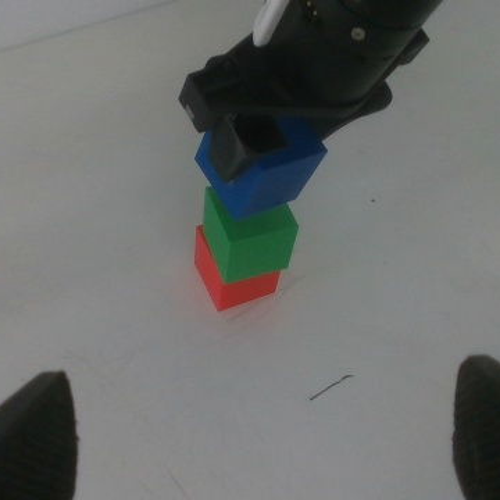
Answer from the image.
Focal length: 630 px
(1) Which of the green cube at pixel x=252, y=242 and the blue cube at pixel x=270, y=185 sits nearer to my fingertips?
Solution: the blue cube
